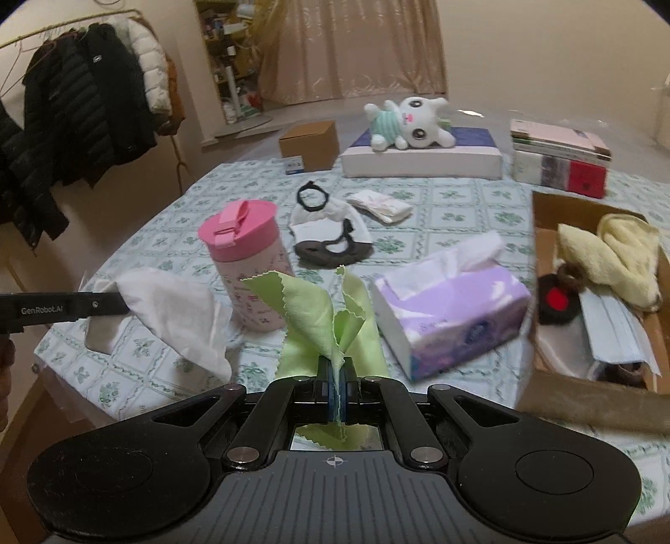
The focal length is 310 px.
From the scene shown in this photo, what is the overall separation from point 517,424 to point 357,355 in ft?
0.265

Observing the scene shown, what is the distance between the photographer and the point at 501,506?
3.9 centimetres

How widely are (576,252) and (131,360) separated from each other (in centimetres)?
61.1

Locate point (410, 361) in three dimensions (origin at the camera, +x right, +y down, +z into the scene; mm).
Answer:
(65, 61, 255)

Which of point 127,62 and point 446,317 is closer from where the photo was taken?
point 446,317

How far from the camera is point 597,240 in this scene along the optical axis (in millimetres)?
288

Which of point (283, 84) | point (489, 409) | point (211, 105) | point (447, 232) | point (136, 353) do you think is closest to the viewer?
point (489, 409)

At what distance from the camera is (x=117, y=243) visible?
4.456 feet

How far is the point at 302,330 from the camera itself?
13.2 cm

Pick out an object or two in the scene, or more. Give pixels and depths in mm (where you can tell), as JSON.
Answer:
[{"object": "yellow towel", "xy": [612, 255]}, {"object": "light green cloth", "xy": [323, 314], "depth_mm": 135}, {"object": "purple tissue box", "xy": [457, 310], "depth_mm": 252}, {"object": "plush toy", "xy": [406, 126], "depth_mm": 584}, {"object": "brown carton", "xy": [310, 144], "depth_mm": 718}, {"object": "black-and-white pouch", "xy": [331, 234], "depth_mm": 506}]

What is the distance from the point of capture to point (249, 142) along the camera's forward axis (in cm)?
162.1

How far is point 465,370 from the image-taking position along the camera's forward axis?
0.902ft

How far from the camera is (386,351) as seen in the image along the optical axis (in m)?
0.314

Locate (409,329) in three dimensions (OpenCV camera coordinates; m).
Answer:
(0.062, 0.032, 0.249)

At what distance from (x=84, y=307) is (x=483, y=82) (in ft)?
5.109

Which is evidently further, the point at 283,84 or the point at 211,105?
the point at 283,84

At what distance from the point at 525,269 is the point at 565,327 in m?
0.113

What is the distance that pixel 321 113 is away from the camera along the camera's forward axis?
5.264 feet
